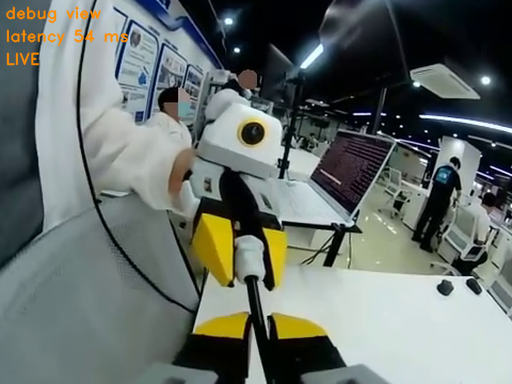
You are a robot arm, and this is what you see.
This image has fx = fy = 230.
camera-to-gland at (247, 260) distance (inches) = 5.3
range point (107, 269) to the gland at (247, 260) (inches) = 7.9
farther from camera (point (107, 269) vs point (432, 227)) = point (432, 227)
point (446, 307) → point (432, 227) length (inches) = 121.6
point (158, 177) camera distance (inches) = 10.4
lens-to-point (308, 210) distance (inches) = 23.0
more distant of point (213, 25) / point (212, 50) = point (212, 50)
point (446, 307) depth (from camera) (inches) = 17.4
